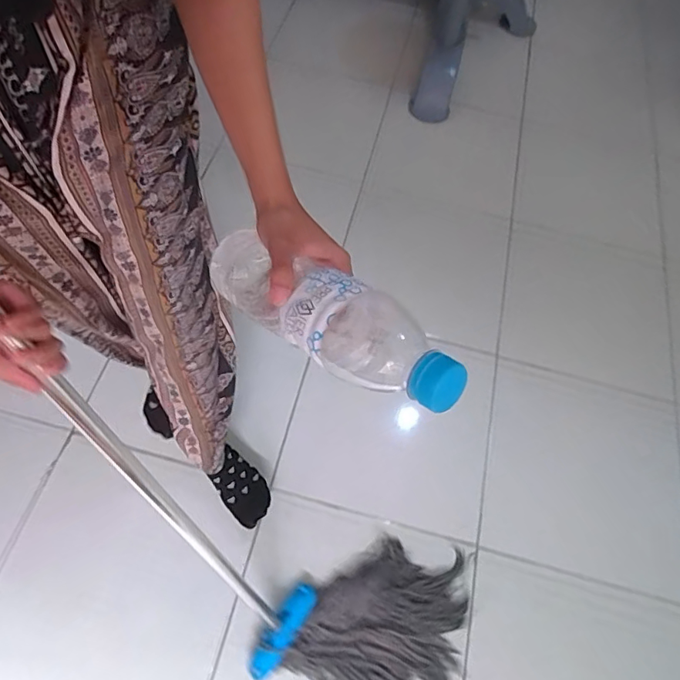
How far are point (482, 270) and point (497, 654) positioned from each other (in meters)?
0.802

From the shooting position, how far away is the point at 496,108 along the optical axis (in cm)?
151.6

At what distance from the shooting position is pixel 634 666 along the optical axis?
857 mm

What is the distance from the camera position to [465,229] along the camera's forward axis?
4.358 ft

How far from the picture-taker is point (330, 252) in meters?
0.385

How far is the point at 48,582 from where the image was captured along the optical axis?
34.28 inches

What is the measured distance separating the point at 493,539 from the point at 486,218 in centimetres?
79.0

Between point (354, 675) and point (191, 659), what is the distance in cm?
26.4

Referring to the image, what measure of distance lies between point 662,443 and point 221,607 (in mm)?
898

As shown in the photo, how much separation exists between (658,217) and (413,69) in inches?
31.88

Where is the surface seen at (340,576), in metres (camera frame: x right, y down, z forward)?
(0.000, 0.405, 0.889)

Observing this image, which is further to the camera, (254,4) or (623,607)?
(623,607)

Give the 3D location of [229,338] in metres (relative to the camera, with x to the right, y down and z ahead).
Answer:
(-0.179, -0.005, 0.809)

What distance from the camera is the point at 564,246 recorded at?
1.434 meters

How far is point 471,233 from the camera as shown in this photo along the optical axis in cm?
131.9

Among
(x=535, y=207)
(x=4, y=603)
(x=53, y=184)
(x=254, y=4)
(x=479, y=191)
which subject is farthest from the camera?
(x=535, y=207)

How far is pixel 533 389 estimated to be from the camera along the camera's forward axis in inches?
42.42

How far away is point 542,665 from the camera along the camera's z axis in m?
0.851

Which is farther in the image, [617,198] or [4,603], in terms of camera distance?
[617,198]

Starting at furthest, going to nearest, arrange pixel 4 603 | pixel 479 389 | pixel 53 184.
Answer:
pixel 479 389, pixel 4 603, pixel 53 184

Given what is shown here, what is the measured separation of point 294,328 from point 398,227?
108.7 centimetres

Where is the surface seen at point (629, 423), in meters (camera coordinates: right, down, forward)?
(0.593, 0.168, 1.052)

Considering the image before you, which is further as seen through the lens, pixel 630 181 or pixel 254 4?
pixel 630 181
